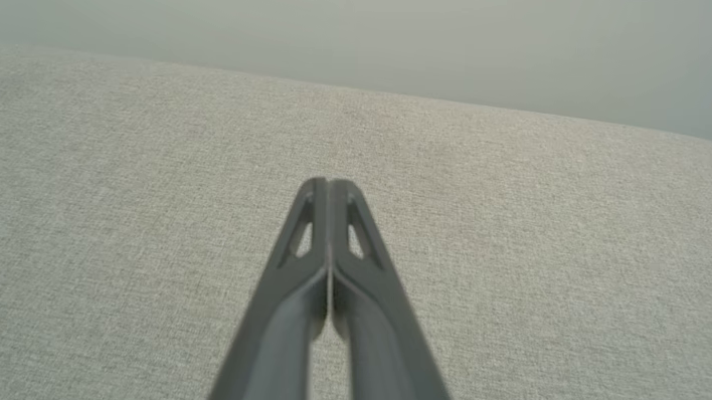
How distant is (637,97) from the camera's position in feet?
2.170

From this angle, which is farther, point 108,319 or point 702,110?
point 702,110

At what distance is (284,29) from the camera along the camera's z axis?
646mm

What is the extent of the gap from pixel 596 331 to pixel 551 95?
0.461 m

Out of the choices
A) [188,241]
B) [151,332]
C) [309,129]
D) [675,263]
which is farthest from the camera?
[309,129]

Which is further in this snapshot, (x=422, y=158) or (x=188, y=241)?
(x=422, y=158)

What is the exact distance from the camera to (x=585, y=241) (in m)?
0.331

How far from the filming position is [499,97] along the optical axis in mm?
681

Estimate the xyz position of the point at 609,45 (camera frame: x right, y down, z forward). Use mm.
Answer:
(312, -191, 616)

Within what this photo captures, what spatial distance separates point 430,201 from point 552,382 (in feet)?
0.420

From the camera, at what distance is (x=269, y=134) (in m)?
0.372

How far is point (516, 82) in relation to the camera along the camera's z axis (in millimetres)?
664

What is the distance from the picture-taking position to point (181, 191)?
310 mm

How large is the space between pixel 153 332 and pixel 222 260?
5.3 centimetres

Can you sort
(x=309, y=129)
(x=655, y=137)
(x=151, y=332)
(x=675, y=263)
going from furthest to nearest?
(x=655, y=137) > (x=309, y=129) > (x=675, y=263) > (x=151, y=332)

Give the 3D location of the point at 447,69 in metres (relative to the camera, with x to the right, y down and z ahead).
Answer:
(0.121, -0.175, 0.660)

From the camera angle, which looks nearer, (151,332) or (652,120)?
(151,332)

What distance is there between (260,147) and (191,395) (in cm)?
18.4

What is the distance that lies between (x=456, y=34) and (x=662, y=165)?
30.1 cm

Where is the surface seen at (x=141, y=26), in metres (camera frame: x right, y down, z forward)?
(-0.312, -0.251, 0.670)

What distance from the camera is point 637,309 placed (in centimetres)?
29.6

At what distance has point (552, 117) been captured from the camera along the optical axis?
46.7 centimetres

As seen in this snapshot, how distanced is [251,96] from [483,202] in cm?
21.2
